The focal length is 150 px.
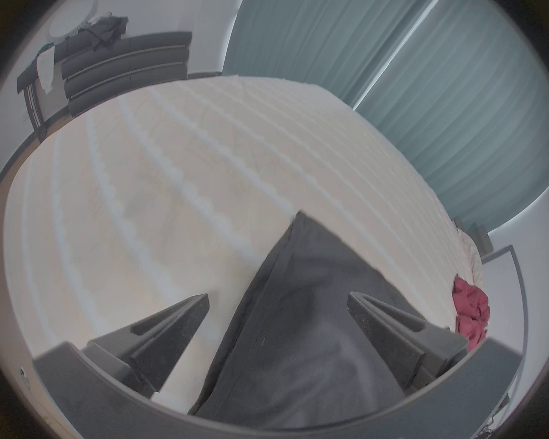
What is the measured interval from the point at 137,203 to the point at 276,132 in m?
0.256

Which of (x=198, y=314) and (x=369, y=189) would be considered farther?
(x=369, y=189)

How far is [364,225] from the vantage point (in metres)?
0.231

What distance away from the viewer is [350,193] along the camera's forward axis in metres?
0.260

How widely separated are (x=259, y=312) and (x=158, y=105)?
1.251 feet

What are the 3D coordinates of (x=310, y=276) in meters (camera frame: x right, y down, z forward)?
(0.037, 0.059, 0.150)

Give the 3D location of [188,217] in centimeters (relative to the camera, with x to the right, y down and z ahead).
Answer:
(-8.5, -0.2, 14.1)

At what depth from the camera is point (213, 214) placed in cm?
15.1

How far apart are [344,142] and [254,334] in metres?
0.460

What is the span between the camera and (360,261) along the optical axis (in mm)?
186

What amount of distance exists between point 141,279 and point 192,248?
54 millimetres

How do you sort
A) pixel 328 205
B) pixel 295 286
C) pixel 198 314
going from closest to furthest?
pixel 198 314, pixel 295 286, pixel 328 205

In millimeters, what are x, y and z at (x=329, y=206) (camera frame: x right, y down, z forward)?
(81, -20, 219)

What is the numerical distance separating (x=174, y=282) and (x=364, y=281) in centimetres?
21.2

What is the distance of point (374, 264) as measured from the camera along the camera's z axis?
0.198 m

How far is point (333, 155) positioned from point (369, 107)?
3.771 ft

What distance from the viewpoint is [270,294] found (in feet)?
0.425

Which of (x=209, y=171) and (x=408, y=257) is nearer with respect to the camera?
(x=209, y=171)

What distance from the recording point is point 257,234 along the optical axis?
0.519 ft

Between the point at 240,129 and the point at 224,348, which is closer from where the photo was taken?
the point at 224,348

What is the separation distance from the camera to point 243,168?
0.196m

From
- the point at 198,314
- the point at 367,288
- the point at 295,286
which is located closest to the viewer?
the point at 198,314

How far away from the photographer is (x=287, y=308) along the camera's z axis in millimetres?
127
